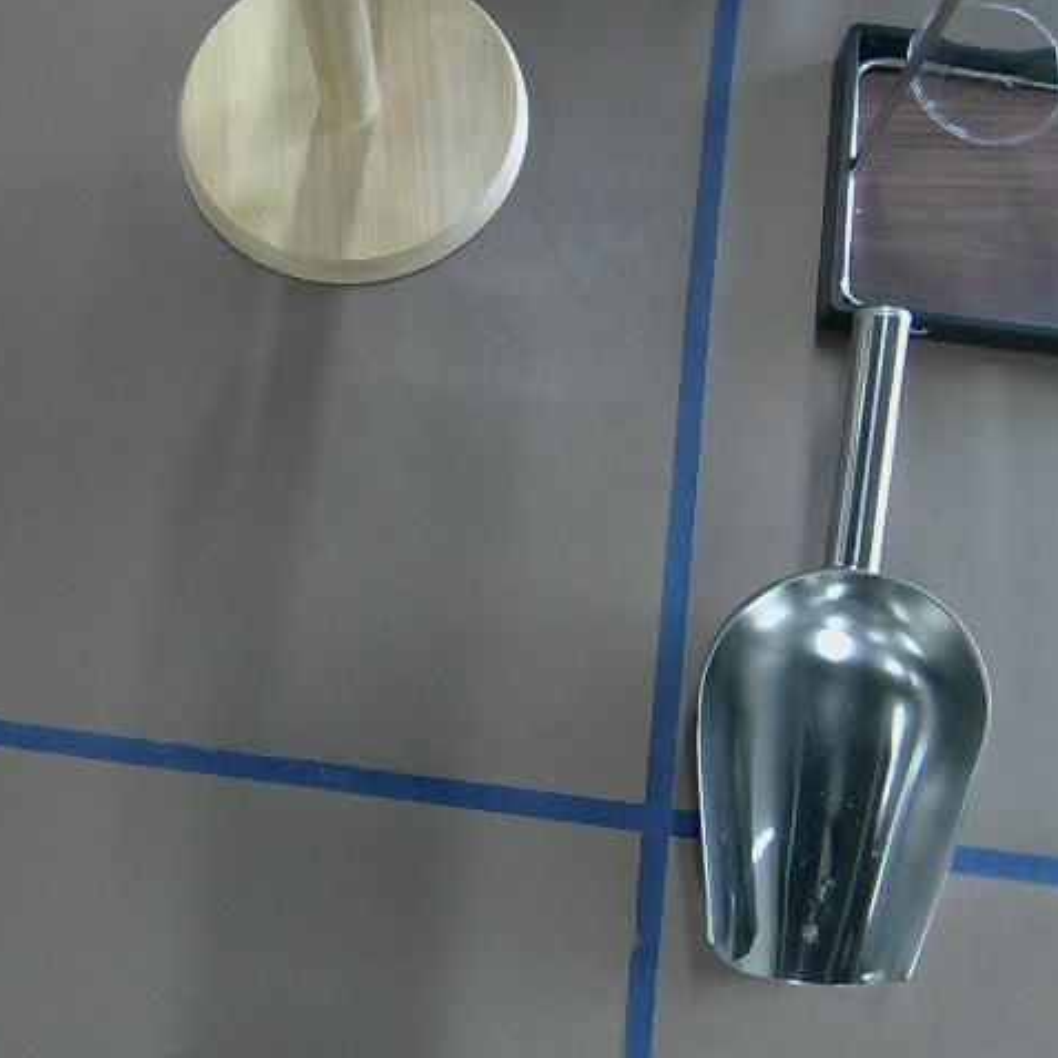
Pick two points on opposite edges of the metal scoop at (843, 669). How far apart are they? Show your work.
Physical span: about 18.6 cm
Edges: (843, 442), (843, 983)
Apparent span = 983 - 442 = 541 px
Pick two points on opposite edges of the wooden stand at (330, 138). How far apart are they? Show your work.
Physical span: about 14.8 cm
Edges: (180, 138), (526, 138)
Apparent span = 526 - 180 = 346 px
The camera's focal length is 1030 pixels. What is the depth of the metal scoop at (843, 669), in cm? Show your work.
Depth = focal length * physical span / apparent span = 1030 * 18.6 / 541 = 35.4 cm
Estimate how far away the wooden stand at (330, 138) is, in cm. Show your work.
Depth = focal length * physical span / apparent span = 1030 * 14.8 / 346 = 44.1 cm
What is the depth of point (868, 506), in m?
0.36
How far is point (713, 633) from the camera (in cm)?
39.6
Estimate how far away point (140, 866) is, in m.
0.39
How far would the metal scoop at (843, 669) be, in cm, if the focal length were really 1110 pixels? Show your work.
Depth = focal length * physical span / apparent span = 1110 * 18.6 / 541 = 38.2 cm
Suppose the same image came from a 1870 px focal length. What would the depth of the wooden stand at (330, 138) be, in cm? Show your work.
Depth = focal length * physical span / apparent span = 1870 * 14.8 / 346 = 80.0 cm
